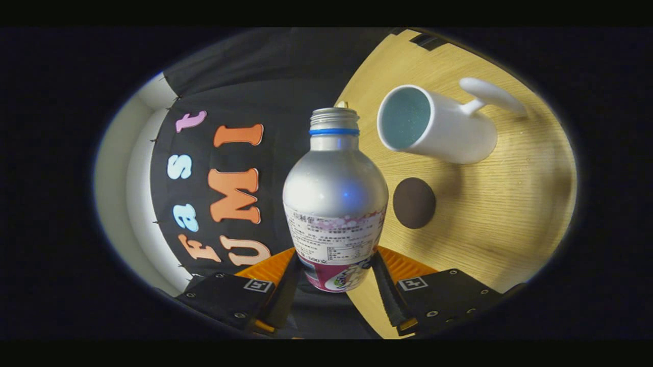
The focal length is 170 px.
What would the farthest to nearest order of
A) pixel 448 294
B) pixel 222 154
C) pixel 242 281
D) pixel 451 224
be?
pixel 222 154, pixel 451 224, pixel 242 281, pixel 448 294

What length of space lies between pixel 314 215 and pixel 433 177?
0.143m

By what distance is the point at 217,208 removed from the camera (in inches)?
24.01

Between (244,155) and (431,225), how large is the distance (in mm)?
665

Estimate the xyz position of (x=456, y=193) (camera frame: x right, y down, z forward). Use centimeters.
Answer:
(12.2, 0.3, 12.7)

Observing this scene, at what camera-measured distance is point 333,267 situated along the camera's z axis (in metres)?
0.102

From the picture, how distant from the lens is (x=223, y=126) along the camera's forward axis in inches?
21.40

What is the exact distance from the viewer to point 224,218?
0.625 meters

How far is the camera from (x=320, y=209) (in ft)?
0.267

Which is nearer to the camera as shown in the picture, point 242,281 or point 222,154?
point 242,281

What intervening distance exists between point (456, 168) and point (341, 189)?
0.410ft

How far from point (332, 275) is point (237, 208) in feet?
2.147

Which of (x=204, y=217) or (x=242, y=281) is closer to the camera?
(x=242, y=281)

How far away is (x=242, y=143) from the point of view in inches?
22.91

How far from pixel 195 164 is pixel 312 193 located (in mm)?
756

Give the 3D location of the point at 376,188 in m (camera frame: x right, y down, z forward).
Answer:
(0.025, -0.001, 0.088)

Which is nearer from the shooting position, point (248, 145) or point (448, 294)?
point (448, 294)

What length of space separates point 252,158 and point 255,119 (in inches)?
7.27

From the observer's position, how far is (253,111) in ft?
1.845

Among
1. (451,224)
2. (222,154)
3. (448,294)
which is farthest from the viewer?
(222,154)

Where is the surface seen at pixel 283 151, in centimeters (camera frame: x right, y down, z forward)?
(-18.5, -17.5, 62.8)

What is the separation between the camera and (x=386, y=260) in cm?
10.4

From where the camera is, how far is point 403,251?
0.210 metres
